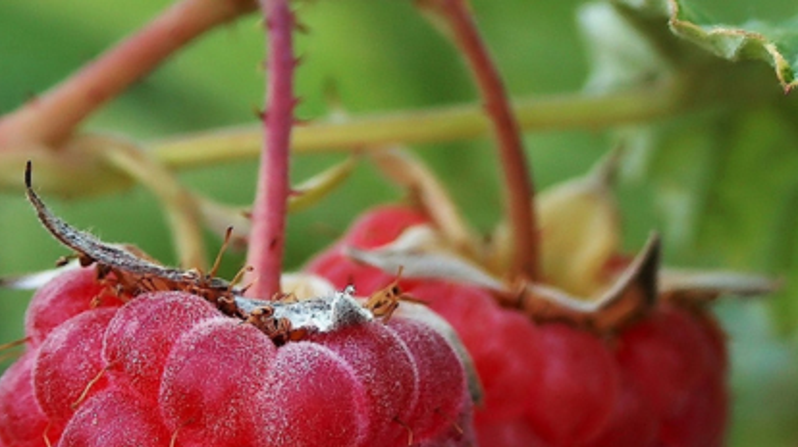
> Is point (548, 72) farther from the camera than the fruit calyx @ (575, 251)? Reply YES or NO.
YES
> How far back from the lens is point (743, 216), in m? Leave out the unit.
0.105
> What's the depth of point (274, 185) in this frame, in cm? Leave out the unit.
7.7
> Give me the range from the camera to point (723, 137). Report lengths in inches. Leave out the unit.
4.0
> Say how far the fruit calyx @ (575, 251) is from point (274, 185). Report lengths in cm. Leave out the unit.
2.1
